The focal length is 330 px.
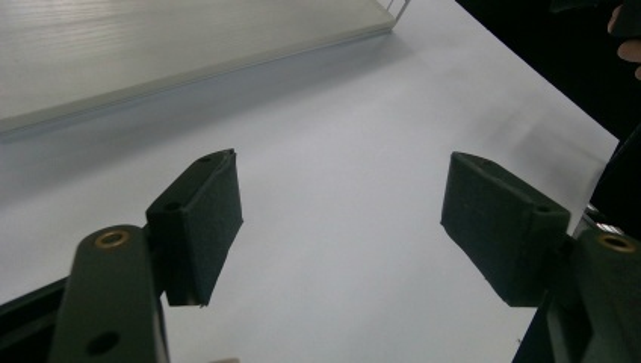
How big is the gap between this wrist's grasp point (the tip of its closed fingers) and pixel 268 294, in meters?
0.116

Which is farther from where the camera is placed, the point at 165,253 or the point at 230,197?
the point at 230,197

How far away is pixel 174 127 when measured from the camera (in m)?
0.228

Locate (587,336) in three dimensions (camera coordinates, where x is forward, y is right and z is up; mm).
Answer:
(65, 54, -31)

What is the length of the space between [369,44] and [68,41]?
0.920 ft

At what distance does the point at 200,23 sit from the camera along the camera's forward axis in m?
0.271

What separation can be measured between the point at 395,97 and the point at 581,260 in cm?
29.3

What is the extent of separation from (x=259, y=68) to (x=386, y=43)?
0.178 metres

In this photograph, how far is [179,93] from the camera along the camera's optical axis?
24.4cm

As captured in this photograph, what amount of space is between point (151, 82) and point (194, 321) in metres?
0.159

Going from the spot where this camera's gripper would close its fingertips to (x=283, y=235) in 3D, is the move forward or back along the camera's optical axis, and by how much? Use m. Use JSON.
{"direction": "forward", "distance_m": 0.108}

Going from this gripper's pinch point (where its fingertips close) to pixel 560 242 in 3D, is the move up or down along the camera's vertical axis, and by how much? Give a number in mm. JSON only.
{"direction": "down", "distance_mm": 19}

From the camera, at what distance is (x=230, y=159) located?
0.101 metres

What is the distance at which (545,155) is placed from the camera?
0.388 metres

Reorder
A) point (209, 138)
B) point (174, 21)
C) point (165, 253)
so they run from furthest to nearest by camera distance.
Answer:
point (174, 21) → point (209, 138) → point (165, 253)

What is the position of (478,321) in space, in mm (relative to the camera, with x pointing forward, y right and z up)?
(235, 114, -101)

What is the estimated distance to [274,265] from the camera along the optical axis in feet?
0.665

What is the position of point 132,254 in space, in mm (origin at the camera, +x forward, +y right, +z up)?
(66, -38, -15)

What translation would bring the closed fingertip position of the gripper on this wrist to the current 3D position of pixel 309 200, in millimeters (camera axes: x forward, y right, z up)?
(129, -13, -18)

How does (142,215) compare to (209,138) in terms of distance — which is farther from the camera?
(209,138)

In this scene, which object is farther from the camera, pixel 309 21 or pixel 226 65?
pixel 309 21

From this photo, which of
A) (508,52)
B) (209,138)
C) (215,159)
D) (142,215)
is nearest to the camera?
(215,159)

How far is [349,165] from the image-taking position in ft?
0.882

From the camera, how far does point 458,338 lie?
0.222m

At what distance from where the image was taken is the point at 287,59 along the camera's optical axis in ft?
1.013

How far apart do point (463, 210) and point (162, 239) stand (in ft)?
0.274
